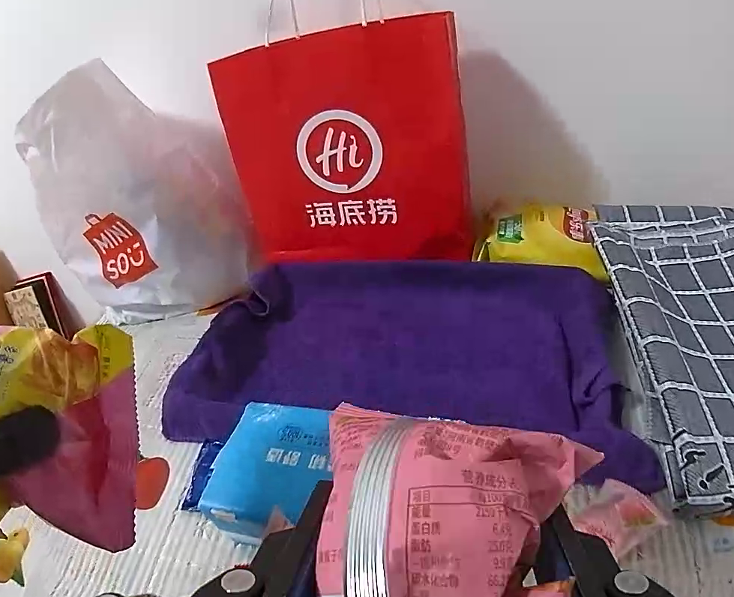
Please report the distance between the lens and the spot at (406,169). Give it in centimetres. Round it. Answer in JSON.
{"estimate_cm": 41}
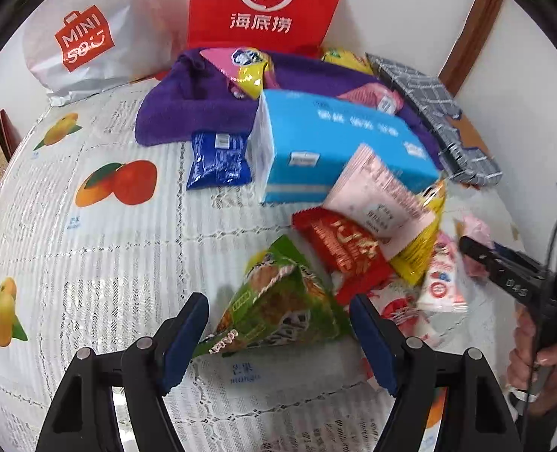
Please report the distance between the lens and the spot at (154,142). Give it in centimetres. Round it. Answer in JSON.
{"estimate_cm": 19}
